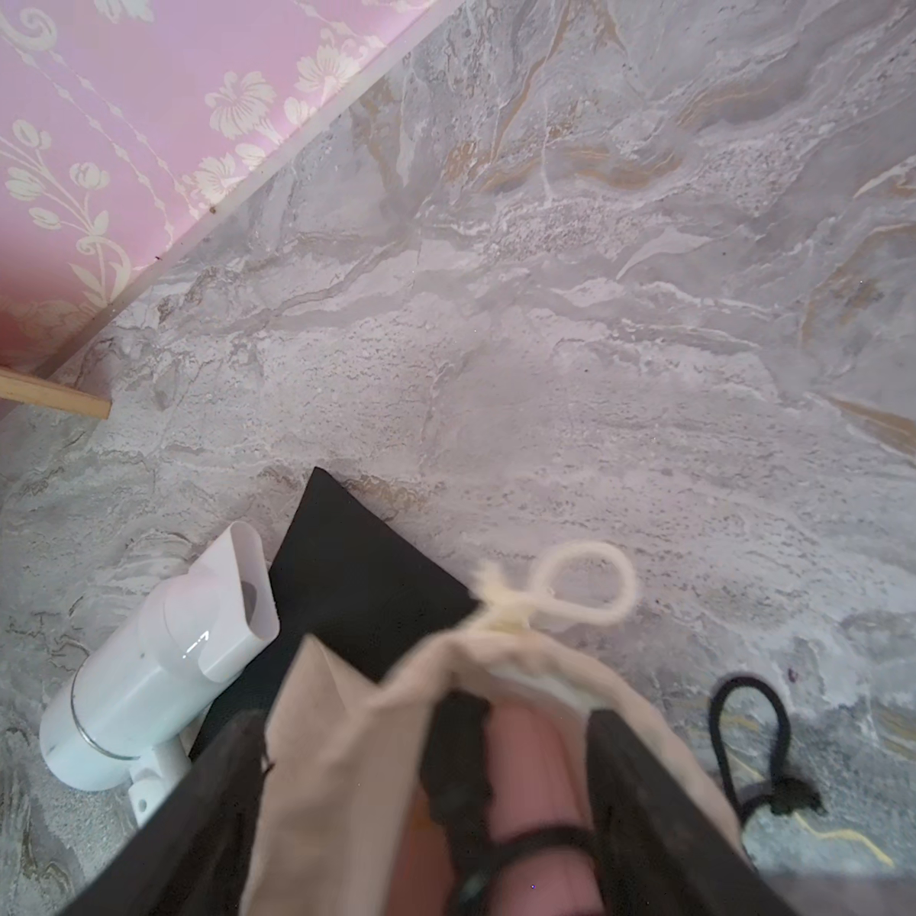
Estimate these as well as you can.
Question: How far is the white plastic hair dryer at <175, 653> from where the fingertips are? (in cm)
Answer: 20.7 cm

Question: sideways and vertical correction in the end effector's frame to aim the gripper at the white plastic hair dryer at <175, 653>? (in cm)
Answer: 12.3 cm to the left, 11.2 cm down

